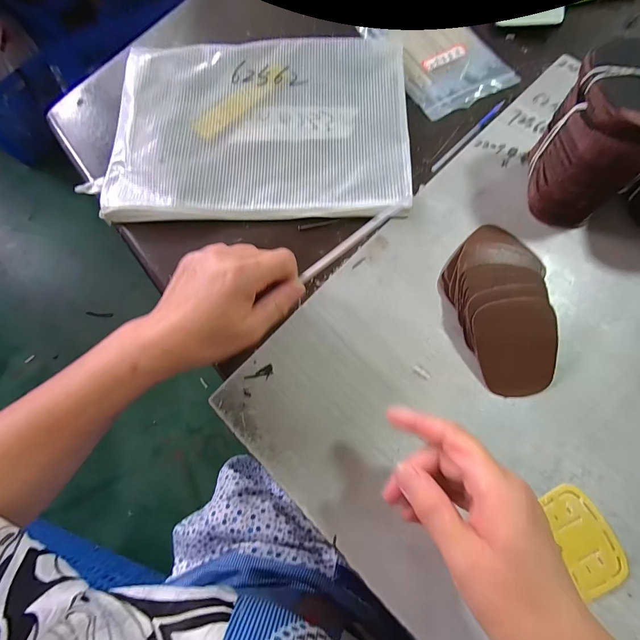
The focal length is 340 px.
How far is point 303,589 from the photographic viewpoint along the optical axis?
0.334 metres

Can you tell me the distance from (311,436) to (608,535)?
24.2 cm

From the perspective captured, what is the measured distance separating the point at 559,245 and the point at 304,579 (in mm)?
423

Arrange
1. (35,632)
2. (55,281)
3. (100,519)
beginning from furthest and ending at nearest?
(55,281) → (100,519) → (35,632)

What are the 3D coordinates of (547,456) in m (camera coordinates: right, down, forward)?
(0.188, 0.113, 0.278)

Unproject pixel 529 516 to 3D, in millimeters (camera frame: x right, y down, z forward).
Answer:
(111, 104, 177)

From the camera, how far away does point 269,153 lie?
370 millimetres

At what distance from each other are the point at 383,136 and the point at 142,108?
26.7 cm

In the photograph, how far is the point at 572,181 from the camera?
295 mm

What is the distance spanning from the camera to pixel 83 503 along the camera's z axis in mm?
959

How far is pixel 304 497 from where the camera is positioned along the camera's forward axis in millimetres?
271

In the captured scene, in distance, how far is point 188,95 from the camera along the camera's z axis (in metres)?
0.375

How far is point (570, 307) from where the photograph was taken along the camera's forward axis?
0.311 metres

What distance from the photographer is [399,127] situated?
1.196 ft

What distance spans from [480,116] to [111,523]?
1249 millimetres

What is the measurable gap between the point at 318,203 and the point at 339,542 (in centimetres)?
30.6

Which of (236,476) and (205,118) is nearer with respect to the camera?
(205,118)

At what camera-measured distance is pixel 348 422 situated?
291 mm

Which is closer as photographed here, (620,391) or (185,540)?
(620,391)

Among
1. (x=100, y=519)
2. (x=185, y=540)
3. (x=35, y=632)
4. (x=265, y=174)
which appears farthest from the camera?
(x=100, y=519)

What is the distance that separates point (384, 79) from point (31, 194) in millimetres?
1394

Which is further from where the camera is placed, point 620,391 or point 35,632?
point 620,391

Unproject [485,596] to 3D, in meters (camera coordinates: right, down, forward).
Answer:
(0.083, 0.139, 0.169)
